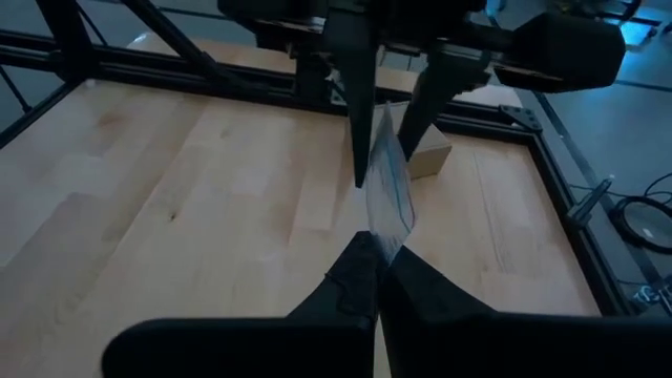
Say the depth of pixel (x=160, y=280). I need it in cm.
approx. 32.9 cm
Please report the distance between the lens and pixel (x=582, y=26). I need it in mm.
approx. 147 mm
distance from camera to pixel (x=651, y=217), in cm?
approx. 155.8 cm
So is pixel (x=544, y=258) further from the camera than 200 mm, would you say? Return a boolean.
true
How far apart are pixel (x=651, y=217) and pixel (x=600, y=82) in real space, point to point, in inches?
approx. 76.4 in
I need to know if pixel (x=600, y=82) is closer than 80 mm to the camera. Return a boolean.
false
